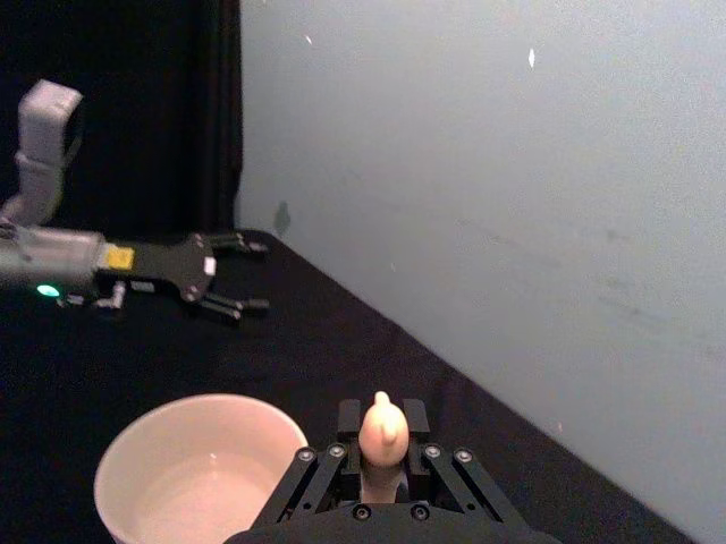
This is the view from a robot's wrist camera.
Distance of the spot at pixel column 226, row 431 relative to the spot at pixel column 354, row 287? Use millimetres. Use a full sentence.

A straight line from the spot at pixel column 354, row 287 to the spot at pixel column 226, row 431 would be 405 mm long.

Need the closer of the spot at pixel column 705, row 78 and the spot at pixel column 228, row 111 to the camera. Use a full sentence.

Of the spot at pixel column 228, row 111 and the spot at pixel column 705, row 78, the one nearer the lens is the spot at pixel column 705, row 78.

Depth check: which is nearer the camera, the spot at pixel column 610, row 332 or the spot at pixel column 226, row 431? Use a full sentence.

In the comparison between the spot at pixel column 610, row 332 and the spot at pixel column 226, row 431, the closer to the camera is the spot at pixel column 226, row 431.

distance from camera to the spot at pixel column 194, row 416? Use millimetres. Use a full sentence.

The depth of the spot at pixel column 194, row 416 is 340 mm.

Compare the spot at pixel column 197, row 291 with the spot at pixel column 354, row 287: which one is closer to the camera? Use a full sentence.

Between the spot at pixel column 197, row 291 and the spot at pixel column 354, row 287, the one closer to the camera is the spot at pixel column 197, row 291.

